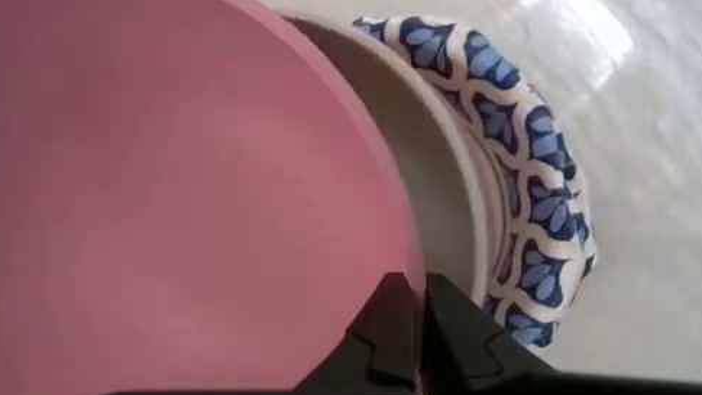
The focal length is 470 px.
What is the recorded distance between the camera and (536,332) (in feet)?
0.599

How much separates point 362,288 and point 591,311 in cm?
17.3

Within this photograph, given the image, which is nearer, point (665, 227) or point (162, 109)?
point (162, 109)

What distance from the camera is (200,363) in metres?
0.142

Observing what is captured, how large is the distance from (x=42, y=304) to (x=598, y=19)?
27.2 centimetres

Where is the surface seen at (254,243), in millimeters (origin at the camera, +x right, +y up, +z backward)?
(-28, -14, -137)

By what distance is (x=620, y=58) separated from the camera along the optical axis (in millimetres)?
236

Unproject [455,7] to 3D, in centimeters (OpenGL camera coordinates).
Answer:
(5.9, 10.7, -26.5)

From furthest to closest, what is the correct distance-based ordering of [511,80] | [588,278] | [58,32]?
[588,278] → [511,80] → [58,32]

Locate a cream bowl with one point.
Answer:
[447,170]

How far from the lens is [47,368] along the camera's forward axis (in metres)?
0.136

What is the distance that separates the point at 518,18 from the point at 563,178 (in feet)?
0.388

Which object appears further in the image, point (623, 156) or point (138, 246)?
point (623, 156)

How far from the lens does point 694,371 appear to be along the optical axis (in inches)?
8.75

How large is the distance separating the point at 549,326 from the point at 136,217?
0.517ft

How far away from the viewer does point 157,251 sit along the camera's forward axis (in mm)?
143

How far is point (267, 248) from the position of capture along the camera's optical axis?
0.136m

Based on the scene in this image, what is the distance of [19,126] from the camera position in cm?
12.6
